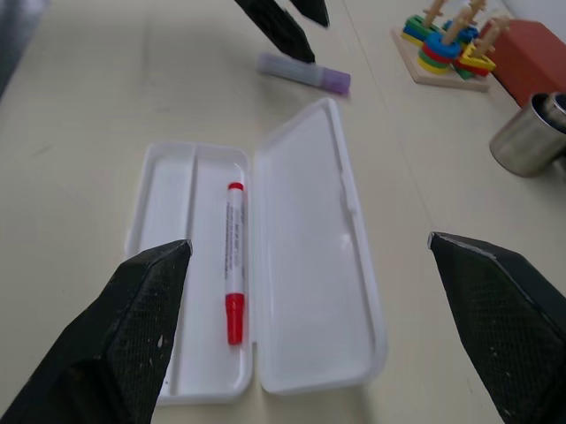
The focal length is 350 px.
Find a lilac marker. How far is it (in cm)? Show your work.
Position in the image: (287, 68)
Opposite edges: (259, 60), (349, 85)
Size in the image = √((349 − 259)² + (85 − 60)²) = 93 px
Physical size ≈ 11.1 cm
Depth = focal length × physical size / size in the image = 350 × 11.1 / 93 = 41.8 cm
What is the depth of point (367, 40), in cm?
51.9
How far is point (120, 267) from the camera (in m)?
0.076
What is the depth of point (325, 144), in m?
0.248
